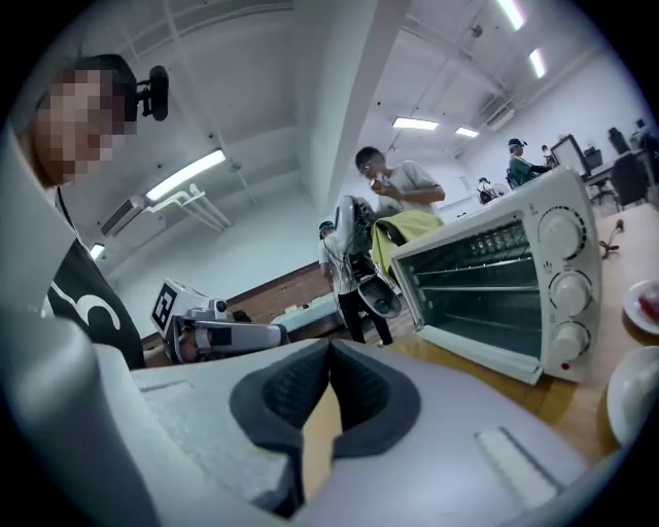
Operator: Find the depth of pixel (x=252, y=189).
Robot: 9.1 feet
Operator: Given pixel (x=243, y=312) and pixel (x=339, y=137), return the one farther from the camera.
Robot: Pixel (x=243, y=312)
Operator: Please report the distance between the lens and pixel (x=312, y=249).
Robot: 10.0 feet
Operator: Which lies at a shorter distance from the camera: pixel (x=309, y=222) or pixel (x=425, y=334)?
Robot: Pixel (x=425, y=334)
